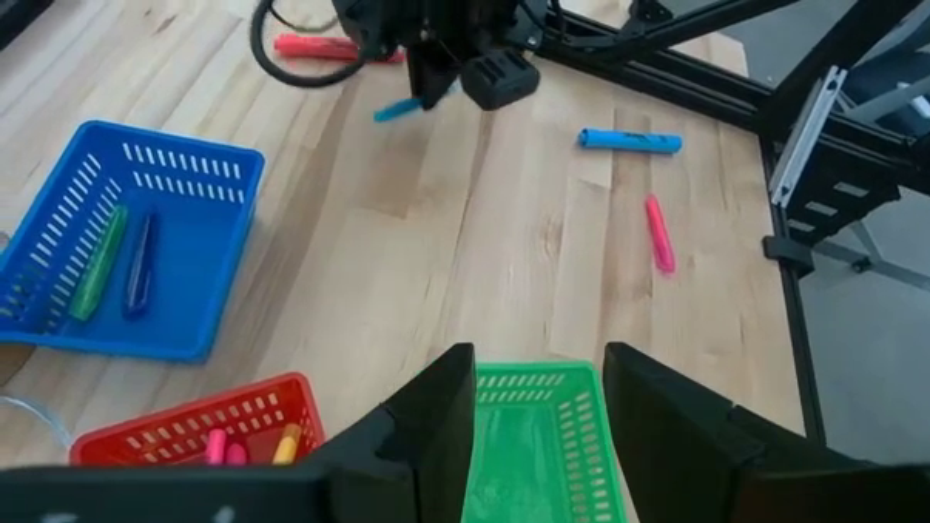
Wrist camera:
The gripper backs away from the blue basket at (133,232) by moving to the right.
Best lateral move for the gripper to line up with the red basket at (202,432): left.
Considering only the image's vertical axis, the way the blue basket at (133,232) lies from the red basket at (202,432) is up.
